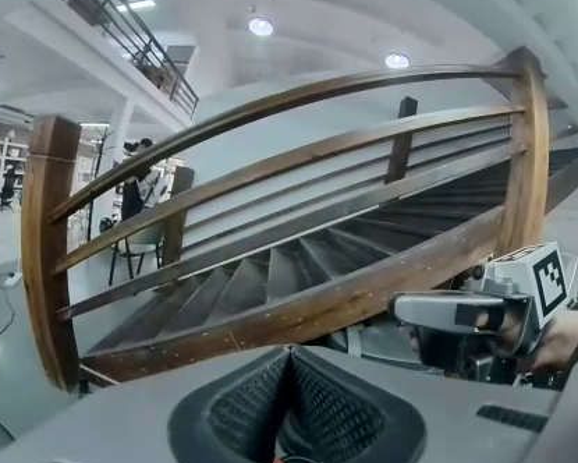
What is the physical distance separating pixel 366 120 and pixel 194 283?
97.41 inches

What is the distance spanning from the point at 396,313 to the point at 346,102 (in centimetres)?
259.7

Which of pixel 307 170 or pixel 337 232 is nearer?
pixel 337 232

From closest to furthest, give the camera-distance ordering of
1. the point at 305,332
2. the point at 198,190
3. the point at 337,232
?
the point at 198,190
the point at 305,332
the point at 337,232

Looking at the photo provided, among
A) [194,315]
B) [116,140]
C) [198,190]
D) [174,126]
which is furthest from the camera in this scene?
[174,126]

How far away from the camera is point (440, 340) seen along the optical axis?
6.76 inches

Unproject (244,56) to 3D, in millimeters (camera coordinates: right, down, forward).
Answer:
(-1099, -4385, 4399)

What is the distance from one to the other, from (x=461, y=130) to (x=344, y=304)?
296.1cm

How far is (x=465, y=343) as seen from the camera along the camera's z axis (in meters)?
0.153

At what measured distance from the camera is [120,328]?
1.092 meters

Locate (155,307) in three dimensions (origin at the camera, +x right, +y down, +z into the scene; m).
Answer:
(-1.002, 0.560, 1.362)

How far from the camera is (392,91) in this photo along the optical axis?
7.123ft

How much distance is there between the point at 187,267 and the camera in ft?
2.117

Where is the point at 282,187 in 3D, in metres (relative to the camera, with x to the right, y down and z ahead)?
(-0.072, -0.456, 2.161)

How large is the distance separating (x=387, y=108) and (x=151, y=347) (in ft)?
9.861

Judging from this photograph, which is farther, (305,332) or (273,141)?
(273,141)

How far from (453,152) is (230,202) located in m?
2.760

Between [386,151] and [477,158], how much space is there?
169.7 centimetres

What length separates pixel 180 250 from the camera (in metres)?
2.101

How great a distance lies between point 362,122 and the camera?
2.176 meters

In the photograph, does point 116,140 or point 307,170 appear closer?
point 307,170

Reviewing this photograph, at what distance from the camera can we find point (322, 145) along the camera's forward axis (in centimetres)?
62.0

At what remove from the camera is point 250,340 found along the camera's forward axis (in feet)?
2.616
